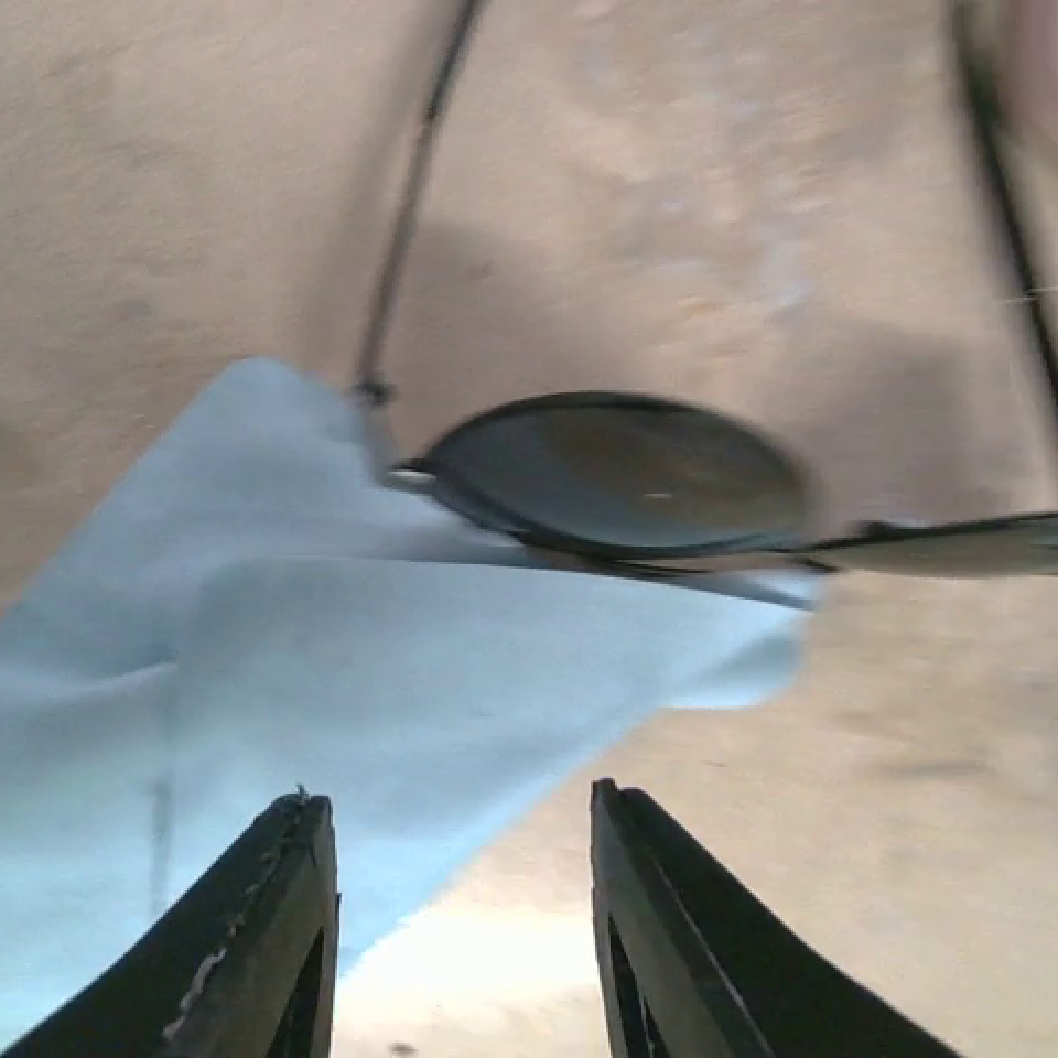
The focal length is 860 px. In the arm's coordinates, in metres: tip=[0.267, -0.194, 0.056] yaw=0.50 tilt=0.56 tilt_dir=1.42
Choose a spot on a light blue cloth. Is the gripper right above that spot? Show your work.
Light blue cloth: at (261, 622)
Spot straight below the gripper: (358, 738)
Error right in the picture ≈ -0.015 m
Error up in the picture ≈ 0.020 m
Picture right, in the arm's axes = (cos(yaw), sin(yaw)) = (cos(0.50), sin(0.50)) = (0.878, 0.479)
Picture up, in the arm's axes = (-sin(yaw), cos(yaw)) = (-0.479, 0.878)
Move = error right * picture right + error up * picture up = -0.015 * (0.878, 0.479) + 0.020 * (-0.479, 0.878) = (-0.023, 0.010) m
Target = tip + move = (0.267, -0.194) + (-0.023, 0.010) = (0.244, -0.184) m
Distance to move = sqrt((-0.023)^2 + 0.010^2) = 0.025 m
Lined up (within 0.02 m)? 0.025 >= 0.02, so no
